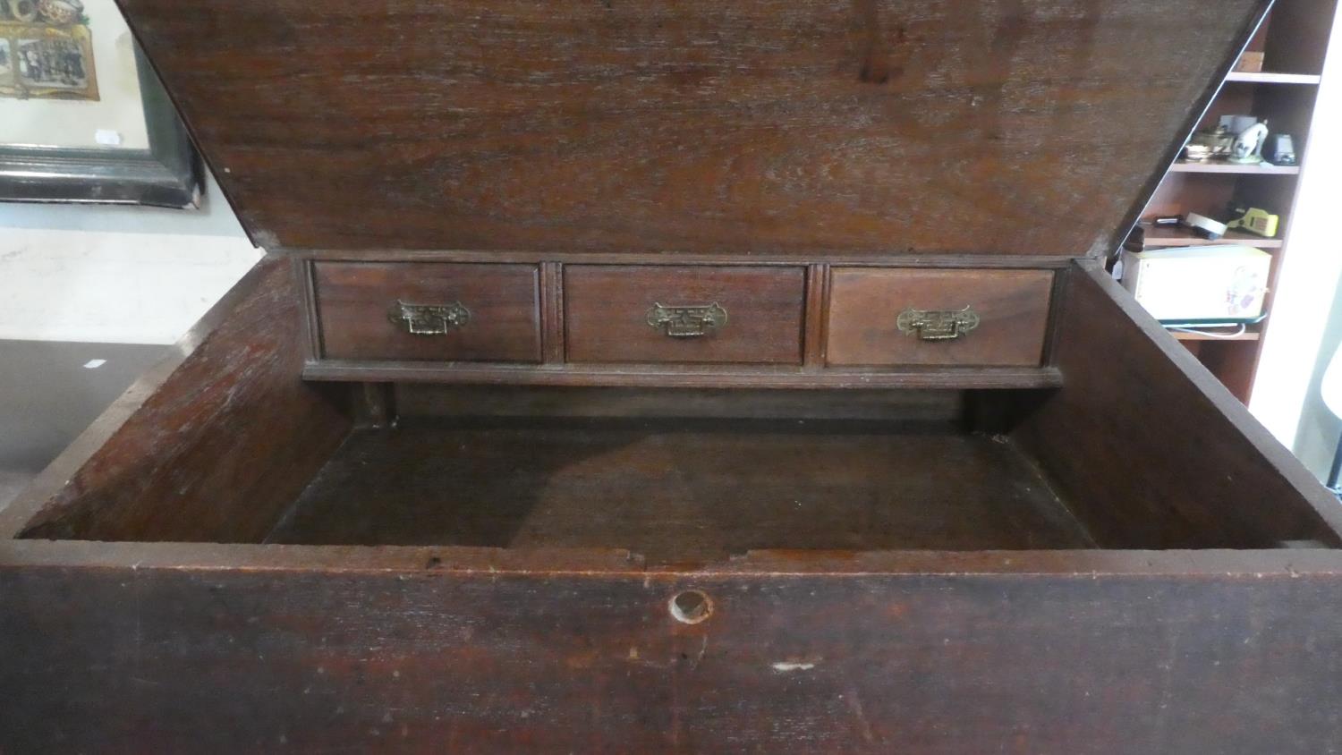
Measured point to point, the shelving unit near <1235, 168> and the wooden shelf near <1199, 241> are 0.17m apart.
